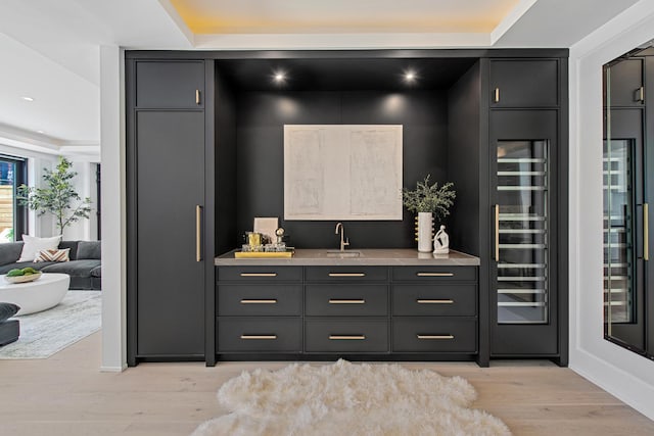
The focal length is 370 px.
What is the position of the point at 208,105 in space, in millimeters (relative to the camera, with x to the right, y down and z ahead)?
(-966, -920, 3051)

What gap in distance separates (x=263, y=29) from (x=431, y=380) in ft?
10.0

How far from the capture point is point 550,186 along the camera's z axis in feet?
10.0

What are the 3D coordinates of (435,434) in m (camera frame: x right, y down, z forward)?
(0.59, 1.17, 2.02)

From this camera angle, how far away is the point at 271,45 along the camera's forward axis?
118 inches

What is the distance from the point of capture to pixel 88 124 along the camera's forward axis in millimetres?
6277

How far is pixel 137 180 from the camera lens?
120 inches

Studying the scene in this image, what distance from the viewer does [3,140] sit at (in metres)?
6.43

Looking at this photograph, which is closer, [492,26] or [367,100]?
[492,26]

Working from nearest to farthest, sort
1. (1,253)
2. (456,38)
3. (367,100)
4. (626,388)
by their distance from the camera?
(626,388) < (456,38) < (367,100) < (1,253)

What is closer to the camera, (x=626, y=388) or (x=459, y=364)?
(x=626, y=388)

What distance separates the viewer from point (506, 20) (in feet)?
9.00

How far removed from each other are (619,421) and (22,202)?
31.1 ft

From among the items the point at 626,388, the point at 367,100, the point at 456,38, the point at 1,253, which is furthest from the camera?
the point at 1,253

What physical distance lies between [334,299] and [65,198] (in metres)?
7.33

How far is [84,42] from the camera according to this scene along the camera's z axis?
2.88m

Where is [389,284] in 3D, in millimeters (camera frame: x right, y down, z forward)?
(519, 548, 3076)

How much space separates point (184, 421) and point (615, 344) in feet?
9.64

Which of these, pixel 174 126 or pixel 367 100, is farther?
pixel 367 100

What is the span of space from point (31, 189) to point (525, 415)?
29.7 ft

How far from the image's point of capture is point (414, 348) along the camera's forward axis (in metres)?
3.07

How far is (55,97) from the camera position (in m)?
4.89

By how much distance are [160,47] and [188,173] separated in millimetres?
1015
